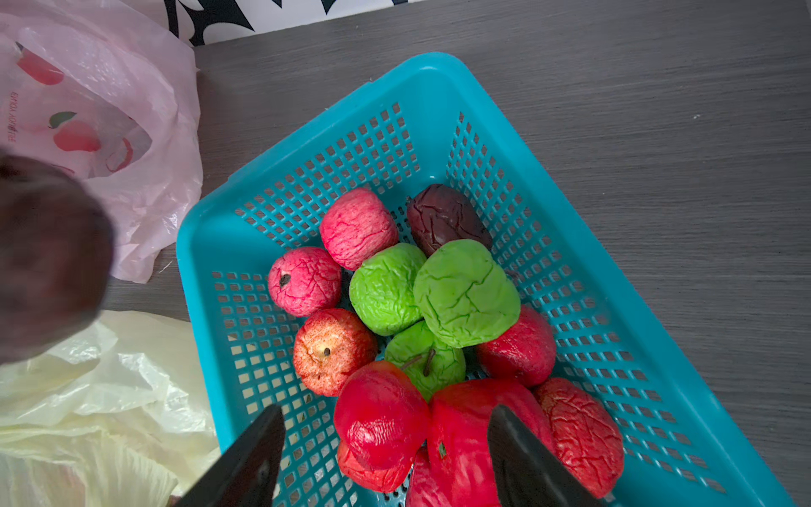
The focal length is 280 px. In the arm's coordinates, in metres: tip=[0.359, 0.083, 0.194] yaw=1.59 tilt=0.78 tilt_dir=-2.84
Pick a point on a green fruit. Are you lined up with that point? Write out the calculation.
Green fruit: at (381, 286)
Spot straight below the gripper: (440, 377)
Gap right in the picture: about -0.042 m
Gap up in the picture: about 0.062 m
Picture right, in the arm's axes = (cos(yaw), sin(yaw)) = (cos(1.59), sin(1.59)) = (-0.019, 1.000)
Picture up, in the arm's axes = (-sin(yaw), cos(yaw)) = (-1.000, -0.019)
Move = gap right * picture right + gap up * picture up = -0.042 * (-0.019, 1.000) + 0.062 * (-1.000, -0.019) = (-0.061, -0.043) m
Target = tip + move = (0.359, 0.083) + (-0.061, -0.043) = (0.298, 0.040) m
Length of the move = sqrt((-0.061)^2 + (-0.043)^2) = 0.075 m
Lined up (within 0.02 m)? 0.075 >= 0.02, so no
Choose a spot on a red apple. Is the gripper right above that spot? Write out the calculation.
Red apple: at (336, 345)
Spot straight below the gripper: (440, 377)
Gap right in the picture: about -0.083 m
Gap up in the picture: about 0.021 m
Picture right, in the arm's axes = (cos(yaw), sin(yaw)) = (cos(1.59), sin(1.59)) = (-0.019, 1.000)
Picture up, in the arm's axes = (-sin(yaw), cos(yaw)) = (-1.000, -0.019)
Move = gap right * picture right + gap up * picture up = -0.083 * (-0.019, 1.000) + 0.021 * (-1.000, -0.019) = (-0.019, -0.083) m
Target = tip + move = (0.359, 0.083) + (-0.019, -0.083) = (0.340, 0.000) m
Length of the move = sqrt((-0.019)^2 + (-0.083)^2) = 0.085 m
Lined up (within 0.02 m)? 0.085 >= 0.02, so no
